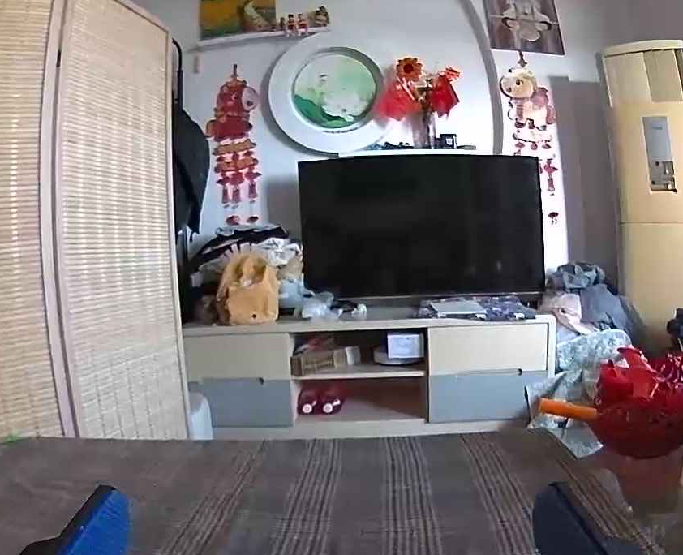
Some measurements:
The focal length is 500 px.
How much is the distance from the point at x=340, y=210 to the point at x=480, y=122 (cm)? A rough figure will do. 81 cm
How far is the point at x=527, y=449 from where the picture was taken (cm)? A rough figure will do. 69 cm
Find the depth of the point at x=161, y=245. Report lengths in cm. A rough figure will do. 134 cm
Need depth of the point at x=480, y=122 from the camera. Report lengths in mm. 2253 mm
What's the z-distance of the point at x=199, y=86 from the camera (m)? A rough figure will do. 2.35 m
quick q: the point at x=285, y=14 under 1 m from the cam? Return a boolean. false
